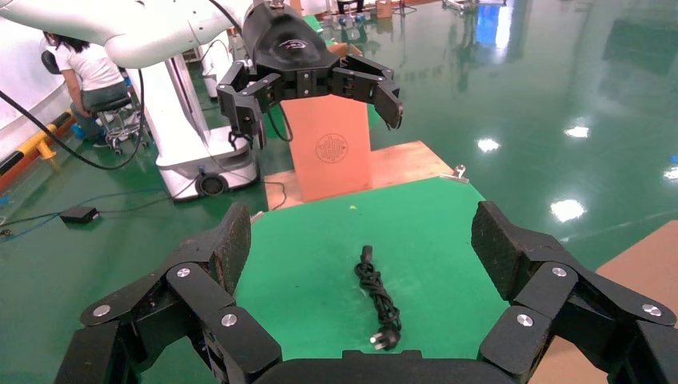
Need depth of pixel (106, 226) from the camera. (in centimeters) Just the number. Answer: 217.2
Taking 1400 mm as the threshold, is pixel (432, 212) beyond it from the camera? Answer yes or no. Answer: no
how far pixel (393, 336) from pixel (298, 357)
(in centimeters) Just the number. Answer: 15.5
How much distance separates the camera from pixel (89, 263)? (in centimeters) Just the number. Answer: 190.1
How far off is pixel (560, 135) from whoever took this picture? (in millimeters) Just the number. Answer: 2164
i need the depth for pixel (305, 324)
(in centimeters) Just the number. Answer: 59.9
